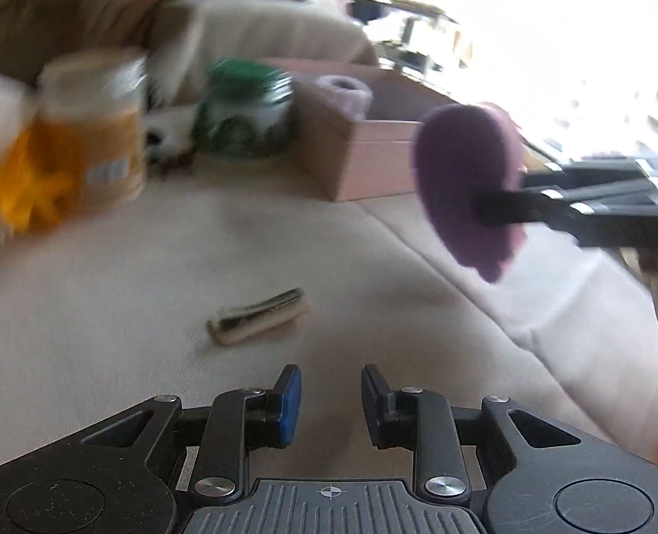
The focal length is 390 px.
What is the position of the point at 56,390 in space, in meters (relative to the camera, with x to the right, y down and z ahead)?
(-0.123, 0.054, 0.139)

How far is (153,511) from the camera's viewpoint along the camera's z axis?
0.163 feet

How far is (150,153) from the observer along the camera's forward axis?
0.30 m

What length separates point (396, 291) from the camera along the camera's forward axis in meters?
0.24

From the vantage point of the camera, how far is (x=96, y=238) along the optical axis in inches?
8.56

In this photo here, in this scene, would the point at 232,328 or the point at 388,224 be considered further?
the point at 388,224

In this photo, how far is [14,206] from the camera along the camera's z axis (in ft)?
0.55

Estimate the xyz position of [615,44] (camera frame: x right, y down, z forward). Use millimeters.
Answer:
(1621, -1285, 1510)

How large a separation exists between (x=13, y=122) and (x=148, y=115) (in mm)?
212

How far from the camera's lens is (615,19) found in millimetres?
1432

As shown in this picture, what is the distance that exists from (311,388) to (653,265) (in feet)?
0.63

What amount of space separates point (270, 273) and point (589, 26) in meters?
2.49

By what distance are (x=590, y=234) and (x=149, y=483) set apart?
0.18 meters

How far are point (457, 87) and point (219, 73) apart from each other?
2.31m

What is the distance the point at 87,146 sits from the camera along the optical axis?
7.96 inches

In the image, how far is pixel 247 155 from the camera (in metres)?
0.29

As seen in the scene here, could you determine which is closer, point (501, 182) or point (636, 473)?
point (636, 473)

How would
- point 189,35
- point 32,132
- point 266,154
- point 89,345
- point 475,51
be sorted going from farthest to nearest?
point 475,51
point 189,35
point 266,154
point 32,132
point 89,345

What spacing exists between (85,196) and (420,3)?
224.7 cm

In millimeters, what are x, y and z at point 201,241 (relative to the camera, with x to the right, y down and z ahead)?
(-79, -16, 236)

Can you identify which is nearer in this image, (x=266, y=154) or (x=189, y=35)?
(x=266, y=154)

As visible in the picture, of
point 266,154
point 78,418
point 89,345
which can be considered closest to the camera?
point 78,418

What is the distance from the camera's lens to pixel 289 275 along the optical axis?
22.8 cm
